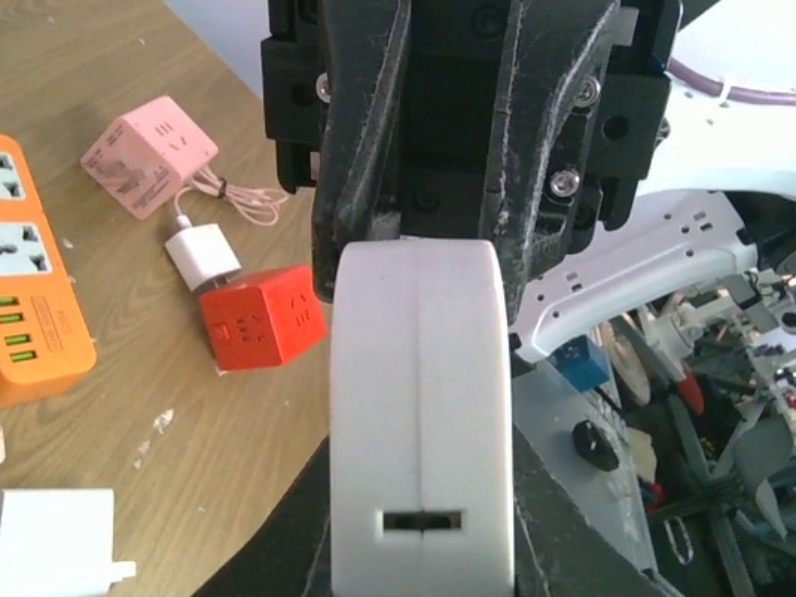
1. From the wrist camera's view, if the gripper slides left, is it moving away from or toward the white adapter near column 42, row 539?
toward
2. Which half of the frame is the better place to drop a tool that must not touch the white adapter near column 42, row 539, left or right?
right
